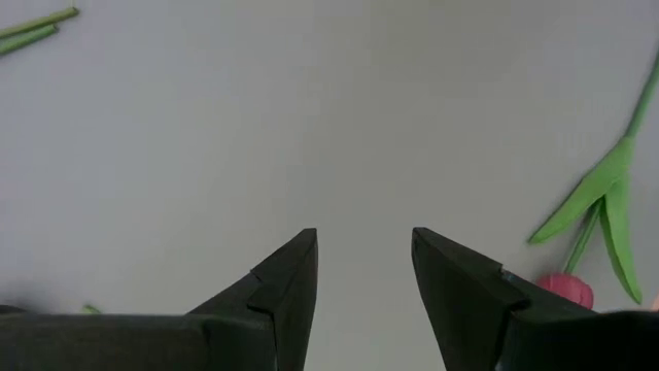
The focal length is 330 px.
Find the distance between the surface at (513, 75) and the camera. I'd estimate 9.5 inches.
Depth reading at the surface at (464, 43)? The camera is 9.4 inches from the surface at (464, 43).
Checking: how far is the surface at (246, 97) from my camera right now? Looks like 9.2 inches.
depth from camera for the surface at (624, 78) Somewhere near 9.7 inches.
